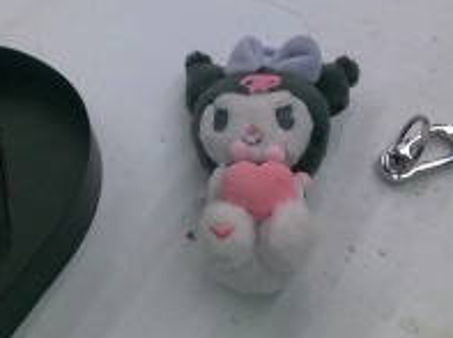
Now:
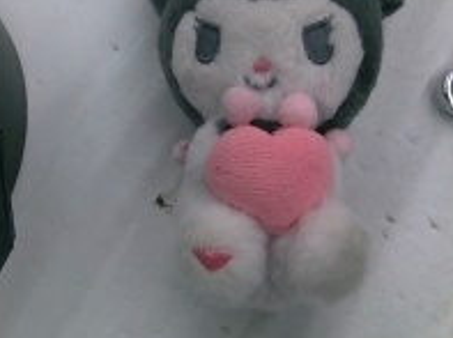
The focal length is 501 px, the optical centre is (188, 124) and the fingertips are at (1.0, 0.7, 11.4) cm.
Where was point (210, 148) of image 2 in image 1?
[221, 175]
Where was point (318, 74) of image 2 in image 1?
[285, 135]
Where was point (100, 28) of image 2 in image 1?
[152, 128]
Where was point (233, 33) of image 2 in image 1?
[235, 113]
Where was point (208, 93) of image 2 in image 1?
[220, 148]
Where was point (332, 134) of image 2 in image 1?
[297, 173]
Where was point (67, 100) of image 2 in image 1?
[129, 171]
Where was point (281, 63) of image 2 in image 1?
[263, 128]
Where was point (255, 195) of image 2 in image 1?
[246, 194]
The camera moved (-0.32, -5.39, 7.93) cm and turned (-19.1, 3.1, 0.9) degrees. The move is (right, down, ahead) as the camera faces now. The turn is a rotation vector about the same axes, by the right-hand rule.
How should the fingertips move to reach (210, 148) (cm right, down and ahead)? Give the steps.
Match in image 1: (221, 175)
Lens distortion: small
Corrected for the turn = (221, 175) rotated by (19.1, -3.1, -0.9) degrees = (193, 5)
Shift in y = 5 - 148 = -143 px
Pixels from centre = 5 - 124 = -119 px
Depth = (focal length · move down - pixels from centre · move ahead) / shift = (501 · (-5.39) - (-119) · 7.93) / (-143) = (-2700.39 - (-943.67)) / (-143) = -1756.72 / (-143) = 12.3 cm
Right of the camera = (x - centre x) · depth / focal length = (210 - 188) · 12.3 / 501 = 0.5 cm
Down from the camera = (y - centre y) · depth / focal length = (148 - 124) · 12.3 / 501 = 0.6 cm
Offset = (right, down, depth) - fingertips = (0.5, 0.6, 12.3) - (1.0, 0.7, 11.4) = (-0.5, -0.1, 0.9) cm
Between the fingers? maybe
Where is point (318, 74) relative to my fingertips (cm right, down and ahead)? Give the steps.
Match in image 1: (285, 135)
Lens distortion: small
Corrected for the turn = (285, 135) rotated by (19.1, -3.1, -0.9) degrees = (260, -38)
Shift in y = -38 - 74 = -112 px
Pixels from centre = -38 - 124 = -162 px
Depth = (focal length · move down - pixels from centre · move ahead) / shift = (501 · (-5.39) - (-162) · 7.93) / (-112) = (-2700.39 - (-1284.66)) / (-112) = -1415.73 / (-112) = 12.6 cm
Right of the camera = (x - centre x) · depth / focal length = (318 - 188) · 12.6 / 501 = 3.3 cm
Down from the camera = (y - centre y) · depth / focal length = (74 - 124) · 12.6 / 501 = -1.3 cm
Offset = (right, down, depth) - fingertips = (3.3, -1.3, 12.6) - (1.0, 0.7, 11.4) = (2.3, -2.0, 1.2) cm
Between the fingers? no
